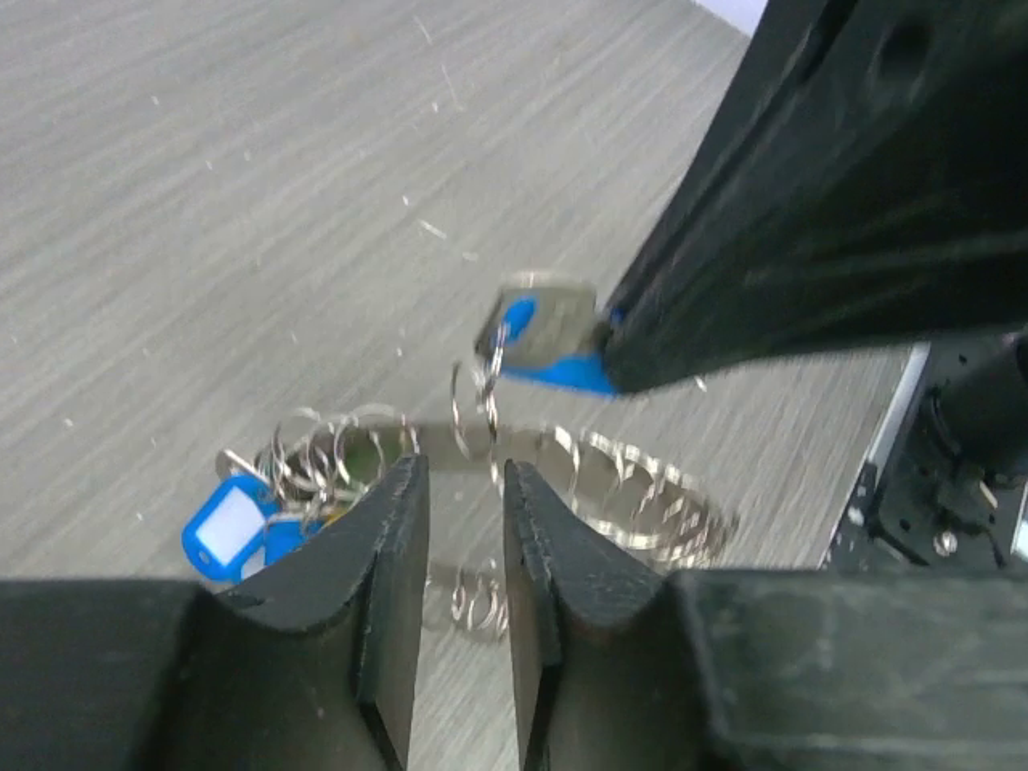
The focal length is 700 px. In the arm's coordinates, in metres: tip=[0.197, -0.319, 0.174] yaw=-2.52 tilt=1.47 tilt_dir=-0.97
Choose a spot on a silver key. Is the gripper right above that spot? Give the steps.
Silver key: pixel (553, 338)
Spot straight below the gripper: (382, 647)
Gap right in the image ≈ 0.013 m
Gap up in the image ≈ 0.018 m
Image right, in the arm's axes = (cos(yaw), sin(yaw)) = (cos(-2.52), sin(-2.52)) = (-0.813, -0.582)
Image up, in the arm's axes = (-sin(yaw), cos(yaw)) = (0.582, -0.813)
Move = gap right × image right + gap up × image up = 0.013 × (-0.813, -0.582) + 0.018 × (0.582, -0.813) = (0.000, -0.022) m
New position = tip + move = (0.197, -0.319) + (0.000, -0.022) = (0.197, -0.341) m
Length of the move = √(0.000² + (-0.022)²) = 0.022 m
Lined up (within 0.02 m)? 0.022 ≥ 0.02, so no
